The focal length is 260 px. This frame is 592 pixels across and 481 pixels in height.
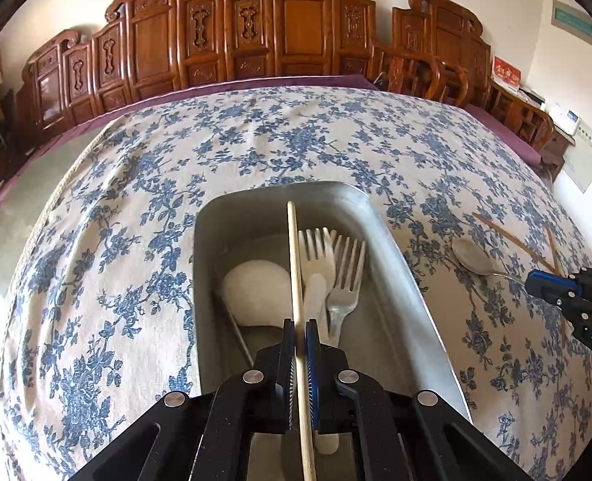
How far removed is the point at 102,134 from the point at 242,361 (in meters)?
0.567

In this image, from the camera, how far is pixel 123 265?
19.9 cm

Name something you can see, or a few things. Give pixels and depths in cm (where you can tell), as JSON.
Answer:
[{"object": "white fork", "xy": [316, 251]}, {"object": "wooden chopstick", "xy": [295, 264]}, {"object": "grey metal box", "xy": [388, 239], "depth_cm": 15.7}, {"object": "metal fork", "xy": [349, 272], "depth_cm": 17.9}, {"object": "blue floral cloth", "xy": [144, 214], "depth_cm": 24.1}, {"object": "white spoon", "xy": [256, 293], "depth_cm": 16.3}]

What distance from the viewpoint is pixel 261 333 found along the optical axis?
163 mm

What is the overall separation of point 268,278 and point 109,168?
1.113 feet

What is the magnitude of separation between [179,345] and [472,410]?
8.82 inches

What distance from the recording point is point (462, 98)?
630 millimetres

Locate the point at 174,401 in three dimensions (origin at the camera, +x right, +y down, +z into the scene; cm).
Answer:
(-3.6, 4.6, 5.7)

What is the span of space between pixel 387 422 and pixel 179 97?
1161 millimetres

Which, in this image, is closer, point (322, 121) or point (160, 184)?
point (160, 184)

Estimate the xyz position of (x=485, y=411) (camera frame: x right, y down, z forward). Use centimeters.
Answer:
(14.5, 12.6, 11.9)

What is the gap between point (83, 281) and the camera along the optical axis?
18.5 centimetres

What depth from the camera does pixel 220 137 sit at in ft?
1.124

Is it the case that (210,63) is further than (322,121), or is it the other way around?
(210,63)

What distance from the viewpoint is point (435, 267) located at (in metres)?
0.206

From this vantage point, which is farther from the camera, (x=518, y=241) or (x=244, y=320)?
(x=518, y=241)

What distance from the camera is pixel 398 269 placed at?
14.7 cm

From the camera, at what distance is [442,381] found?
0.343ft
